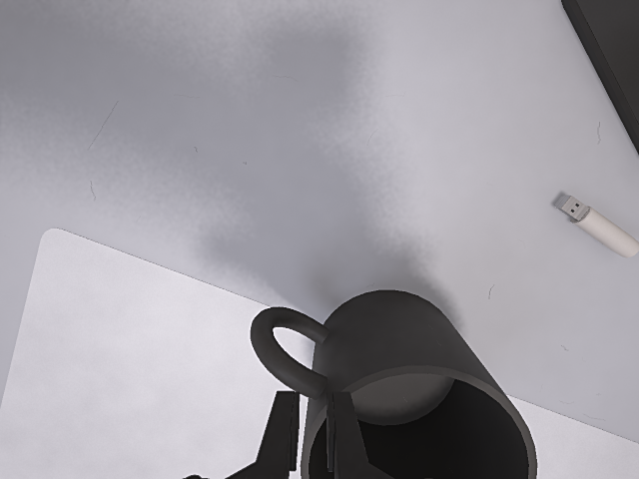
Prompt: Depth estimate for the mug at <404, 406>, please. Answer in mm.
Response: Its depth is about 223 mm.

Prompt: So how far away from us is the spot at <5, 408> in this picture in mm?
Response: That's 239 mm.

Prompt: Give me the range from the camera to the plug at <598, 227>. Answer in mm.
Response: Roughly 193 mm.

Prompt: Could you check which is nearer to the camera, the spot at <390, 445> or the spot at <341, 359>?
Response: That would be the spot at <341, 359>.

Prompt: which of the spot at <449, 425> and the spot at <61, 385> does the camera see from farther away
Response: The spot at <61, 385>, by depth.

Prompt: Tell me the distance from the camera to the spot at <357, 409>. Answer in mm.
Response: Depth: 225 mm.

